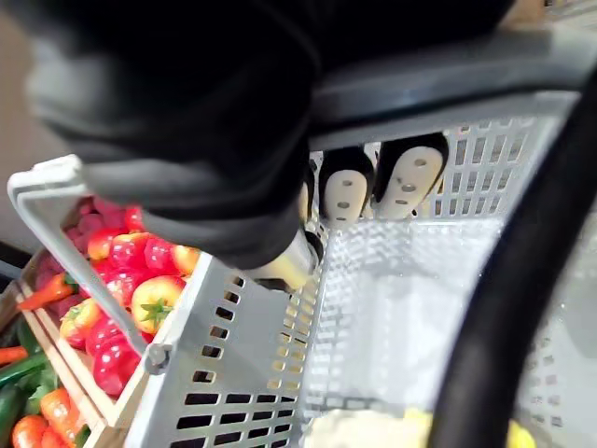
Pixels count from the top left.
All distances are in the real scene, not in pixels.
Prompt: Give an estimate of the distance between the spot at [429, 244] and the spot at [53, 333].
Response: Around 644mm.

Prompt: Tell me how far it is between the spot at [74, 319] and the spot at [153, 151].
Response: Best guess: 572mm.

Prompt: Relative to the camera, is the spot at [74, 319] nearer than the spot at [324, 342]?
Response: no

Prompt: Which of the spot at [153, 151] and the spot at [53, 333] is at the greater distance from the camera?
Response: Probably the spot at [53, 333].

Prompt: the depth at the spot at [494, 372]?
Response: Close to 46mm.

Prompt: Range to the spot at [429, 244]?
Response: About 327mm.

